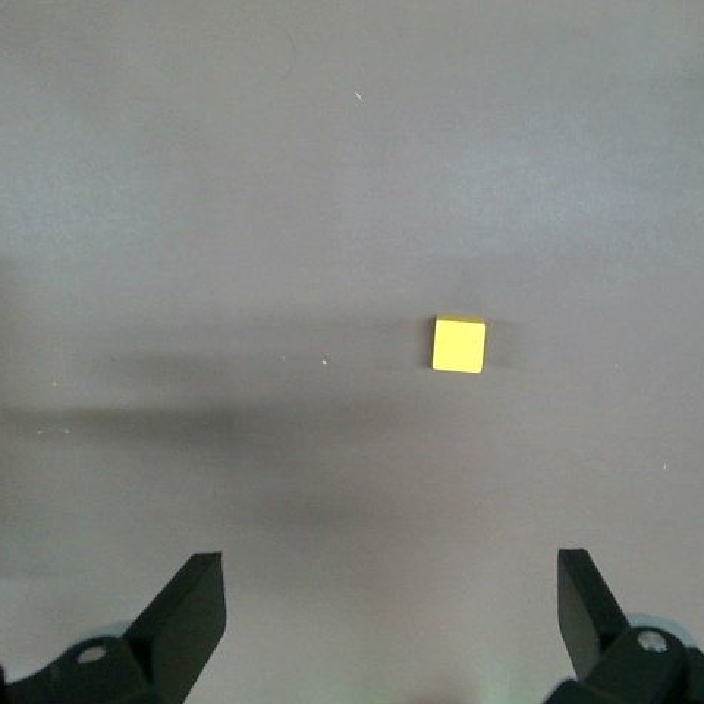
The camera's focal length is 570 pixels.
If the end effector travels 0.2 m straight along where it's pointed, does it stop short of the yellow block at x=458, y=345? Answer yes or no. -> Yes.
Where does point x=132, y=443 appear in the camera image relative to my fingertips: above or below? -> Above.
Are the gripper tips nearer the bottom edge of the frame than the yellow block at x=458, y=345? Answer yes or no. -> Yes.
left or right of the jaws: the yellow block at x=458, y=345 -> right
